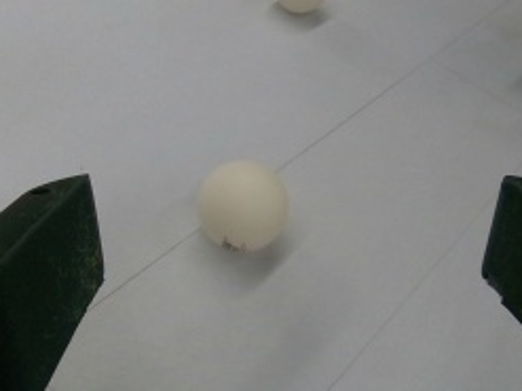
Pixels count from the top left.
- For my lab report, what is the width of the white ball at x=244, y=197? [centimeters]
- 3.6 centimeters
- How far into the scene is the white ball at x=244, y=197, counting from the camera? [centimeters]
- 18.5 centimeters
